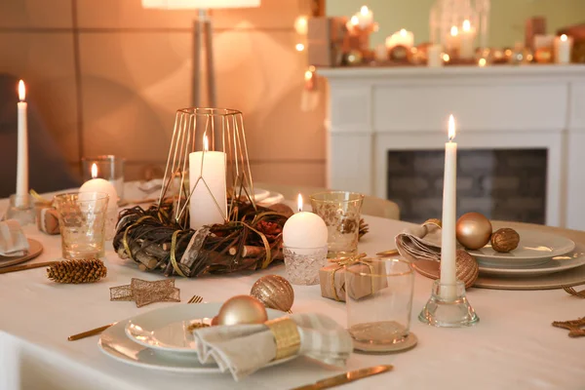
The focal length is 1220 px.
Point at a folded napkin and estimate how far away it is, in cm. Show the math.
Pixel: (263, 346)
Endpoints: (197, 350), (349, 338)
Span in pixels = √((349 - 197)² + (350 - 338)²) = 152 px
True span ≈ 17.7 cm
Depth = focal length · true span / span in pixels = 1220 · 17.7 / 152 = 142.1 cm
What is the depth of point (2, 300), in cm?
175.1
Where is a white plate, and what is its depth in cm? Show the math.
Pixel: (162, 358)
Endpoints: (101, 348), (292, 358)
Span in pixels = √((292 - 101)² + (358 - 348)²) = 191 px
True span ≈ 23.1 cm
Depth = focal length · true span / span in pixels = 1220 · 23.1 / 191 = 147.5 cm
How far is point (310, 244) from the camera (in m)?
1.815
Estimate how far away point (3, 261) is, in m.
1.954
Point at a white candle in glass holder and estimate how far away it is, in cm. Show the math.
Pixel: (448, 209)
Endpoints: (448, 294), (450, 115)
Span in pixels = √((450 - 448)² + (294 - 115)²) = 179 px
True span ≈ 23.1 cm
Depth = focal length · true span / span in pixels = 1220 · 23.1 / 179 = 157.4 cm
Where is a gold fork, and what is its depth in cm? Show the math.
Pixel: (109, 325)
Endpoints: (67, 339), (202, 297)
Span in pixels = √((202 - 67)² + (339 - 297)²) = 141 px
True span ≈ 19.9 cm
Depth = focal length · true span / span in pixels = 1220 · 19.9 / 141 = 172.2 cm
